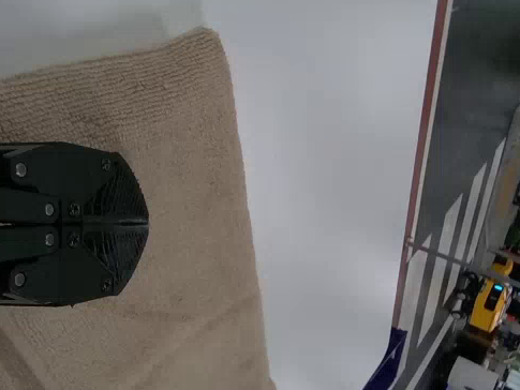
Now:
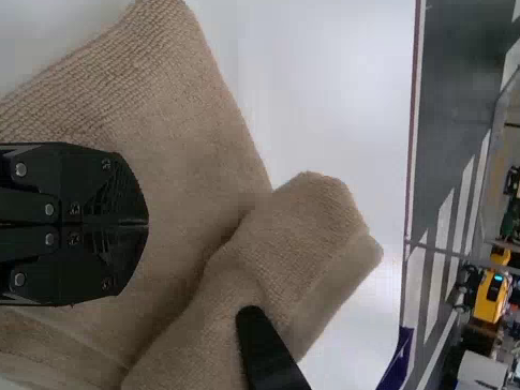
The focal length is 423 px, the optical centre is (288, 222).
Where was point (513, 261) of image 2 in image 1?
[514, 273]
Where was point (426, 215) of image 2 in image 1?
[431, 217]
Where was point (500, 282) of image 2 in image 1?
[499, 292]
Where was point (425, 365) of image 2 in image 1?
[415, 368]
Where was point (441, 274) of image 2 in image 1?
[441, 279]
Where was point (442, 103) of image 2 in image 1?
[459, 108]
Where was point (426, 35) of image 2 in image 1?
[449, 38]
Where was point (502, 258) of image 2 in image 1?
[504, 268]
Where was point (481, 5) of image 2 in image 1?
[509, 12]
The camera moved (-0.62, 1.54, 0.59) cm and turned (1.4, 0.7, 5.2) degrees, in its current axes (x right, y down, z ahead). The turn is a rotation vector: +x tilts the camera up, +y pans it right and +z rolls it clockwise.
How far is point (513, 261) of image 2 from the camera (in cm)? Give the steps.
Match in image 1: (514, 273)
Lens distortion: small
Without the rotation = (514, 273) rotated by (-1.4, -0.7, -5.2) degrees = (512, 263)
Parallax in y = 263 - 261 = 2 px, too small to triangulate
Depth ≈ 919.8 cm
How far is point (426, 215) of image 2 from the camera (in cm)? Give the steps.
Match in image 1: (431, 217)
Lens distortion: small
Without the rotation = (431, 217) rotated by (-1.4, -0.7, -5.2) degrees = (425, 215)
Parallax in x = 425 - 426 = -1 px, too small to triangulate
Depth ≈ 412.8 cm
